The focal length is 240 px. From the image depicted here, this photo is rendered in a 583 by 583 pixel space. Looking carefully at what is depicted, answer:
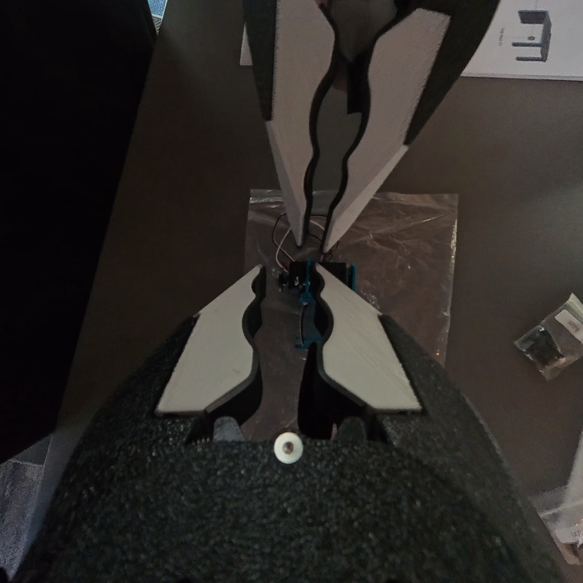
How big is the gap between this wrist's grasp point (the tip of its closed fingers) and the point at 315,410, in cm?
13.1

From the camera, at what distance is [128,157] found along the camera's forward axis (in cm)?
22.7

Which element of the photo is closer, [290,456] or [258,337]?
[290,456]

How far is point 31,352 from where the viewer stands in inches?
7.51

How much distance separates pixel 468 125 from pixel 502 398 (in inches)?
8.94

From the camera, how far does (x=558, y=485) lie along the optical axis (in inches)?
7.69

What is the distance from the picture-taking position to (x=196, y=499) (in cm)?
4.4

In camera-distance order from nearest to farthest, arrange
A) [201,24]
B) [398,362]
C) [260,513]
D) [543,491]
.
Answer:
[260,513]
[398,362]
[543,491]
[201,24]

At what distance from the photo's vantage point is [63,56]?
0.526 ft

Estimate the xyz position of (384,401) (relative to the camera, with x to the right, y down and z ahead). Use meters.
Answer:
(0.025, 0.029, 0.064)

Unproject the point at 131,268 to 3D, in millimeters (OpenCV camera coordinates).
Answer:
(-148, -21, 226)

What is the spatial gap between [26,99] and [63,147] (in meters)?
0.031

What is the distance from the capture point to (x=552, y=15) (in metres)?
0.198

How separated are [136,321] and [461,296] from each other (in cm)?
28.5

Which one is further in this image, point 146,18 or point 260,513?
point 146,18

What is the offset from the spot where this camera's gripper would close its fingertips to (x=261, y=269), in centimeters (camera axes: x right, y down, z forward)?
(-1.5, 0.3, -2.5)

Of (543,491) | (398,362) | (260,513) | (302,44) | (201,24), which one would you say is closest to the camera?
(260,513)

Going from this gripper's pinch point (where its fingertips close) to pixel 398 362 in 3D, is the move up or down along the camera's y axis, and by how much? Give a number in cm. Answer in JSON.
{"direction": "down", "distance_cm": 3.7}

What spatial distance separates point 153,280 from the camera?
8.82 inches

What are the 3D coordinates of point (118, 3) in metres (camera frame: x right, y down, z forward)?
(-0.131, -0.219, 0.186)

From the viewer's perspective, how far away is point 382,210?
209mm

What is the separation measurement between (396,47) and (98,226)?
0.250 m

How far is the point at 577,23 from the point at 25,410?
542 mm

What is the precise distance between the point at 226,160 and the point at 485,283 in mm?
246

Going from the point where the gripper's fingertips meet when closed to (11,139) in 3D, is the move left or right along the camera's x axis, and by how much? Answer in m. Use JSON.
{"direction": "left", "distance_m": 0.166}

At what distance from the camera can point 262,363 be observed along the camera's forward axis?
215 millimetres

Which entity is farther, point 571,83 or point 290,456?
point 571,83
